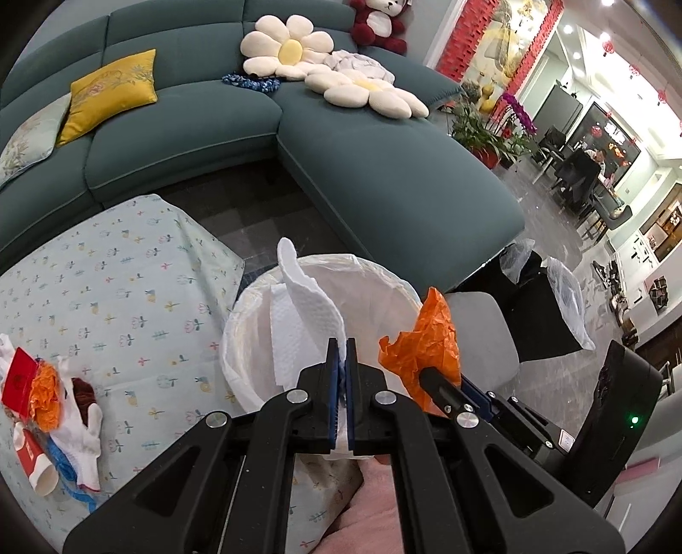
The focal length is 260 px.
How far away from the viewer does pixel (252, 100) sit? 730 mm
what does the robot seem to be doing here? it seems to be clearing rubbish off the table into a lined bin.
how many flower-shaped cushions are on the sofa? two
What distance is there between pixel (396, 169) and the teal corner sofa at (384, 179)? 65 mm
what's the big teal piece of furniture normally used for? sitting or lounging on
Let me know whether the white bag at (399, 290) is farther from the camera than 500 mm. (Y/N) N
